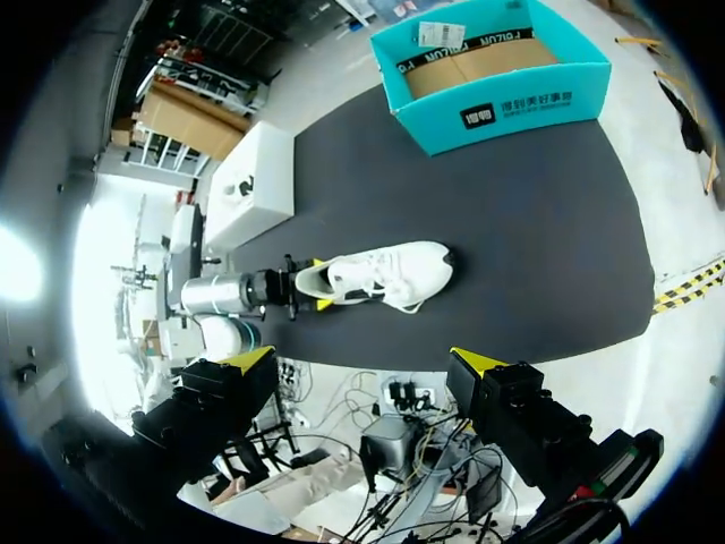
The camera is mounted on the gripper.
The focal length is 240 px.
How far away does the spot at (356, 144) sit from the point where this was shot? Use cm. Around 54.4 centimeters.
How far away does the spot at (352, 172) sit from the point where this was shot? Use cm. Around 54.2 centimeters.
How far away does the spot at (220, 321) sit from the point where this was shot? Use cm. Around 46.7 centimeters.
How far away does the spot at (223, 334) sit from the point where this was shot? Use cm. Around 45.7 centimeters.
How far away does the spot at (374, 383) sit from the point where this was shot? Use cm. Around 133.3 centimeters.
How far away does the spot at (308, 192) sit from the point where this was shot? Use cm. Around 62.8 centimeters.
